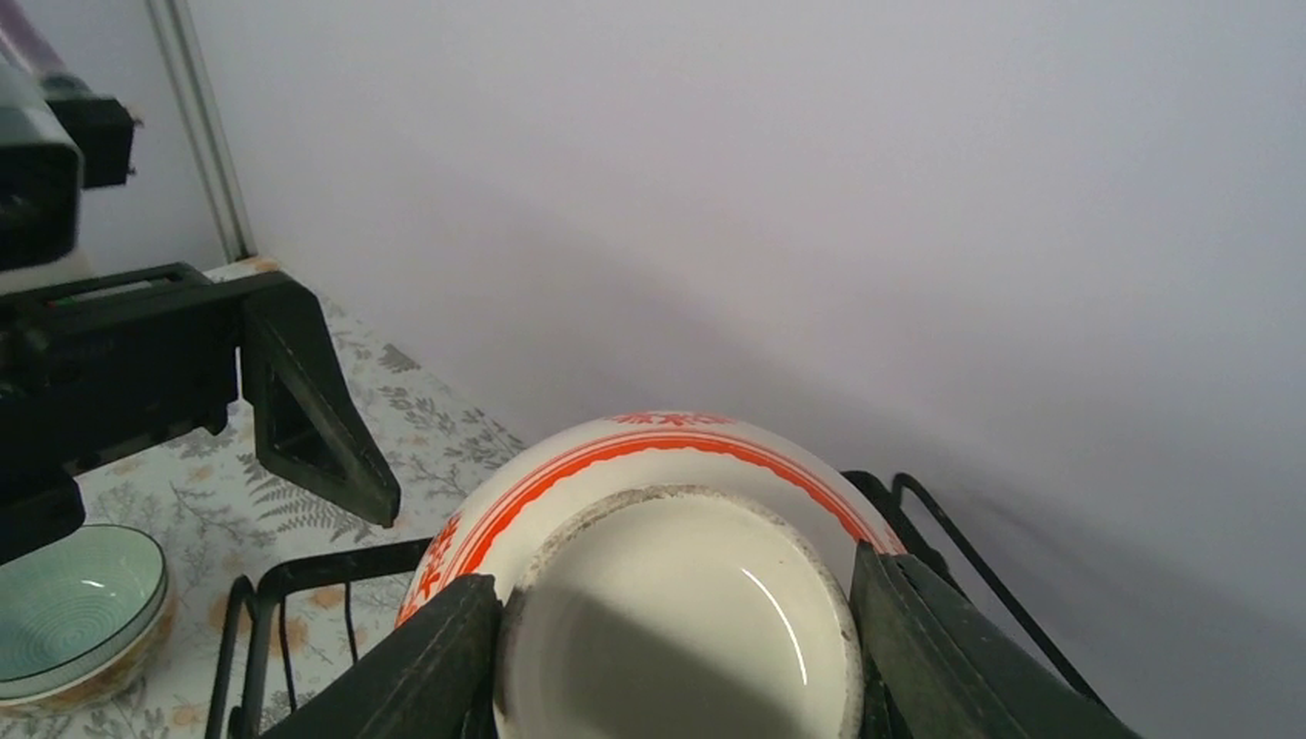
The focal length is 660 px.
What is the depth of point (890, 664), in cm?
8.0
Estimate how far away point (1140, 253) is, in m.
0.273
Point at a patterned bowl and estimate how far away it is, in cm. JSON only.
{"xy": [88, 593], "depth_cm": 43.7}
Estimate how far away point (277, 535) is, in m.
0.532
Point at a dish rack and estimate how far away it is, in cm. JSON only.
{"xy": [342, 568], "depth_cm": 24.8}
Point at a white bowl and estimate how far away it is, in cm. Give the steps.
Location: (683, 635)
Endpoints: (505, 611), (849, 611)
Size in pixels = 849 - 505 = 344 px
Real size ≈ 4.7 cm
Distance = focal length · real size / size in pixels = 660 · 4.7 / 344 = 9.0 cm
